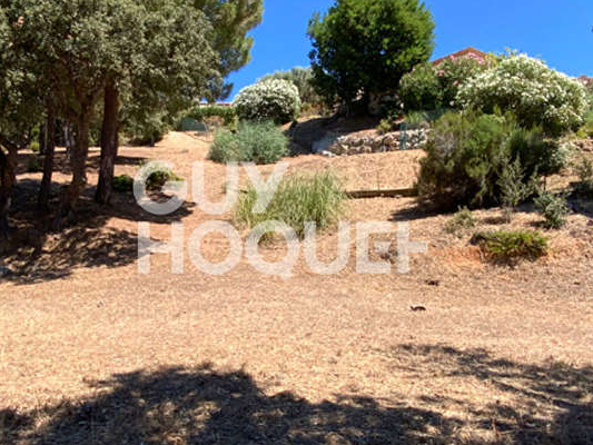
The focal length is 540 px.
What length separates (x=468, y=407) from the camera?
3645 mm

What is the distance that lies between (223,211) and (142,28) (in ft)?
15.3

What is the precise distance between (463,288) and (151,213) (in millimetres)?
7660

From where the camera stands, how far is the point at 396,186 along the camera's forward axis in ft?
41.9

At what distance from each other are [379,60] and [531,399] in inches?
807

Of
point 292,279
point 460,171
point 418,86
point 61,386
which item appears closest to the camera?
point 61,386

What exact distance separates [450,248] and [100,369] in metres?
6.24

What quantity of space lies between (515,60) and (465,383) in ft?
36.8

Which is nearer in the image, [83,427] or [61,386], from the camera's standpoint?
[83,427]

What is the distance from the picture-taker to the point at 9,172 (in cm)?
1072

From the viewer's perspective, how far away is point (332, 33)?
75.4 ft

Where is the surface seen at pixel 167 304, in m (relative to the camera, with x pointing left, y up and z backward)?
(1.73, -1.09, -7.14)

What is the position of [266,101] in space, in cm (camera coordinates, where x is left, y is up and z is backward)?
(136, 533, -2373)

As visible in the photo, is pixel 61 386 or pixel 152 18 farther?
pixel 152 18

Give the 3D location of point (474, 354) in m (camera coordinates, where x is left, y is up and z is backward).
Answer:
(-1.66, -1.23, -5.10)

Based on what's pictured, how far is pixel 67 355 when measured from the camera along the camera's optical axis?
478 cm

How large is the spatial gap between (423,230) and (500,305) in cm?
268

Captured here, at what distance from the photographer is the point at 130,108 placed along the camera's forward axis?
11.1 meters

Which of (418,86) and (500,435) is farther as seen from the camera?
(418,86)

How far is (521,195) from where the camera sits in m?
9.91

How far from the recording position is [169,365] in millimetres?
4525

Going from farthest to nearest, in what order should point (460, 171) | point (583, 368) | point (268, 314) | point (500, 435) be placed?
point (460, 171) → point (268, 314) → point (583, 368) → point (500, 435)

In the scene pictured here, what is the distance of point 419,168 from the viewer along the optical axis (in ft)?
38.1
